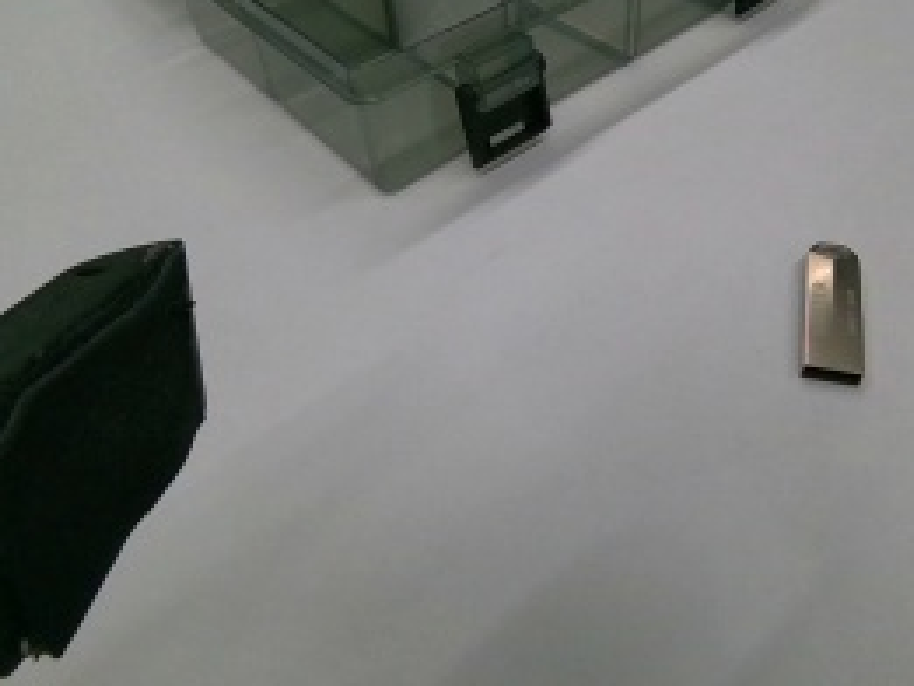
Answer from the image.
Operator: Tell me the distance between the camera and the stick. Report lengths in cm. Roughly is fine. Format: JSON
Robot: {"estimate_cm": 17}
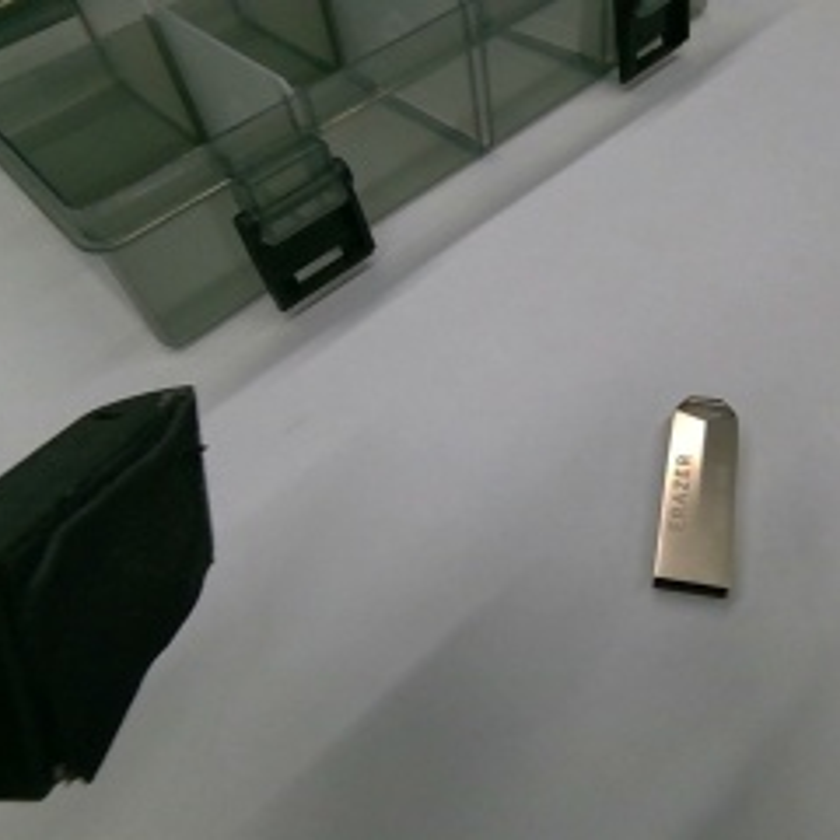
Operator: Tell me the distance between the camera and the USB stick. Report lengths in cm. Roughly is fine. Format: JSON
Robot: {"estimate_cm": 13}
